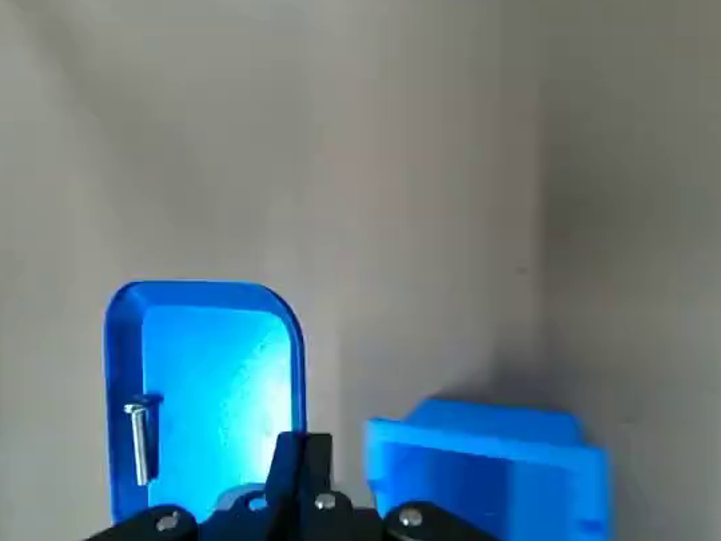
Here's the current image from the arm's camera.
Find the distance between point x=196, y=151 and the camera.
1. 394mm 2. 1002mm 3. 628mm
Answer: 1
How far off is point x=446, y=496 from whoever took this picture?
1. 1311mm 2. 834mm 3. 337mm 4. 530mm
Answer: 3
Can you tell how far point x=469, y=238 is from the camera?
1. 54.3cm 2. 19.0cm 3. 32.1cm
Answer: 3
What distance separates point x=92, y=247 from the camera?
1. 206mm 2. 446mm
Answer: 2
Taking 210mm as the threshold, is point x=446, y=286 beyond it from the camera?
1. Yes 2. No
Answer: 1
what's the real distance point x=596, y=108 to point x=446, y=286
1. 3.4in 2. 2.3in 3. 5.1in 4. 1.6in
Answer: 3
